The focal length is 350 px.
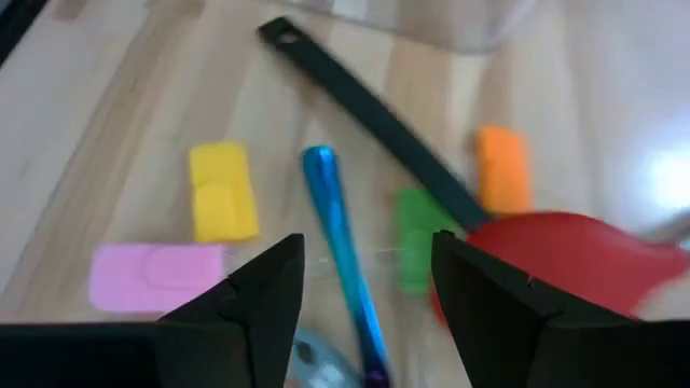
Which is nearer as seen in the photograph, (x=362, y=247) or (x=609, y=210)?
(x=362, y=247)

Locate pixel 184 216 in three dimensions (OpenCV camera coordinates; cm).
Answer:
(-8.4, 1.2, 18.5)

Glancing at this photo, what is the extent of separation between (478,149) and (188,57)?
193mm

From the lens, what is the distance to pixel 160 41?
226 mm

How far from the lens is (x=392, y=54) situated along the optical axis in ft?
0.795

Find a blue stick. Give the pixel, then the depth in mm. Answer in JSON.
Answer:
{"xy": [335, 243], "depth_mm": 187}

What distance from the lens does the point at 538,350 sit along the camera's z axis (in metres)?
0.058

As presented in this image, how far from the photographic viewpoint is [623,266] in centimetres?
16.2

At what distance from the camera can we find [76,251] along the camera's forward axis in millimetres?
173

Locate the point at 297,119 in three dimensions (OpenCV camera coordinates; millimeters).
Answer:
(-28, -46, 215)

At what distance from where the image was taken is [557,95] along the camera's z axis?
246mm

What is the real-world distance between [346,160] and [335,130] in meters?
0.021

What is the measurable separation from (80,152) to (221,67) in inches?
3.71

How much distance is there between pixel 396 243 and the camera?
192 millimetres

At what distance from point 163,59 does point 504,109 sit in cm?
22.4

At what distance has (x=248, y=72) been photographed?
22.4 centimetres

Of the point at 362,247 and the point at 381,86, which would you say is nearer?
the point at 362,247

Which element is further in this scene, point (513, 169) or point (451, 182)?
point (513, 169)
